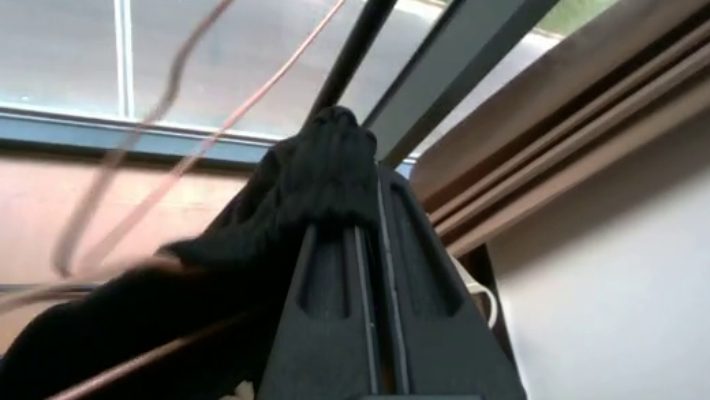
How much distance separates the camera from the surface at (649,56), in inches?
36
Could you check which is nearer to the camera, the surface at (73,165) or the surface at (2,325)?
surface at (2,325)
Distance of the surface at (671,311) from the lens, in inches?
41
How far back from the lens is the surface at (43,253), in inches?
43
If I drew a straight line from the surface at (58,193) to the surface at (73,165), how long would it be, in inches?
4
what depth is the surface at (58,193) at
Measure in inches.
46
